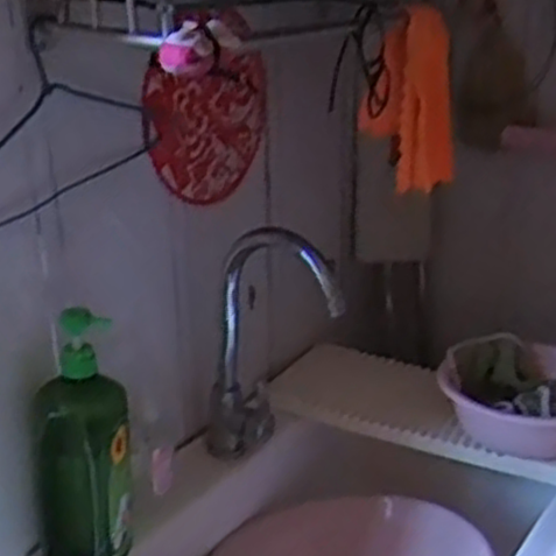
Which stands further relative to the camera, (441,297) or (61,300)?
(441,297)

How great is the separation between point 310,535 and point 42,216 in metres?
0.542

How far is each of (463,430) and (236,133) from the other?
47.6 centimetres

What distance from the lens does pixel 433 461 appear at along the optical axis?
114.7 centimetres

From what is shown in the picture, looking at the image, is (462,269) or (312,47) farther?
(462,269)

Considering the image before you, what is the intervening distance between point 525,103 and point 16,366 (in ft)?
2.808

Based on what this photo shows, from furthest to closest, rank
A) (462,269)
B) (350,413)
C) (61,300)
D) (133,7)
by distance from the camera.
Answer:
1. (462,269)
2. (350,413)
3. (61,300)
4. (133,7)

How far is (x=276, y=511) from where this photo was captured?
1.136 meters

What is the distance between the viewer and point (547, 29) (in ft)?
4.192

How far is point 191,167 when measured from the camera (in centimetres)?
107.1

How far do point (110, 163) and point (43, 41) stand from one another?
0.507 feet

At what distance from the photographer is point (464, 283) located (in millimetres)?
1452

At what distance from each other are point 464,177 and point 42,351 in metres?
0.746

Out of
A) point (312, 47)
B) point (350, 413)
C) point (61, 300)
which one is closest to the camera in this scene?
point (61, 300)

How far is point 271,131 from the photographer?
3.864 feet

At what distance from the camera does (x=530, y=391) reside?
3.860 ft

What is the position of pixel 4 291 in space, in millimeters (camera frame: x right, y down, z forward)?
(-267, 14, 862)

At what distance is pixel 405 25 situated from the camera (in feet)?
3.338

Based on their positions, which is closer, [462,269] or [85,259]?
[85,259]

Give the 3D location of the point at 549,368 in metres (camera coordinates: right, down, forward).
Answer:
(0.374, 0.125, 1.203)

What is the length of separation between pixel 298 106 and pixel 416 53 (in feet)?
0.577

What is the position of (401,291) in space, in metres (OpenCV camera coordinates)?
(0.210, 0.024, 1.495)

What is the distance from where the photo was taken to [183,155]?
1.052m
